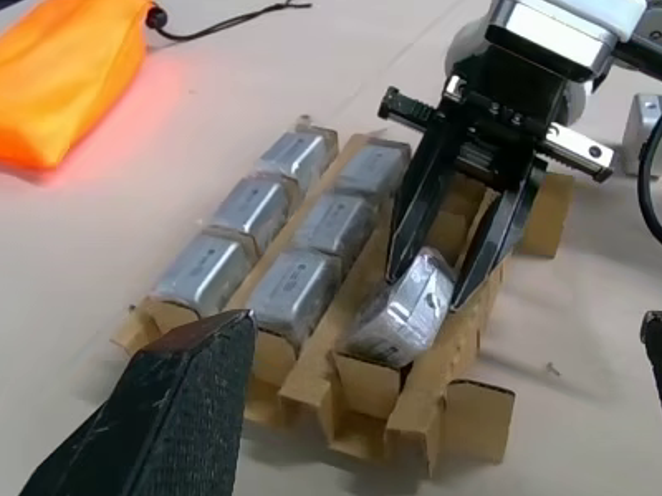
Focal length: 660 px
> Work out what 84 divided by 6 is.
84 divided by 6 is 14.
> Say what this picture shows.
A robot gripper is holding or placing a silver, plastic-wrapped block at a cardboard divider tray that already holds several similar blocks.
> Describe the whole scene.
A cardboard tray with dividers sits on a pale surface, with silver block-shaped items in its rows. A black two-fingered gripper reaches in from above around one of the blocks, and another dark gripper finger shows in the foreground. A bright orange bag with a black cord lies at the upper left.
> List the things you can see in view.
I can see a cardboard divider tray, silver box-shaped items, black gripper fingers, part of a robot arm, and an orange bag with a black cord.
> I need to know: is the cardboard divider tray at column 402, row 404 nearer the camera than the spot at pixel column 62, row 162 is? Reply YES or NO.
YES
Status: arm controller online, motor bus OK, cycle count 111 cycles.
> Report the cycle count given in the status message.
The cycle count is 111 cycles.
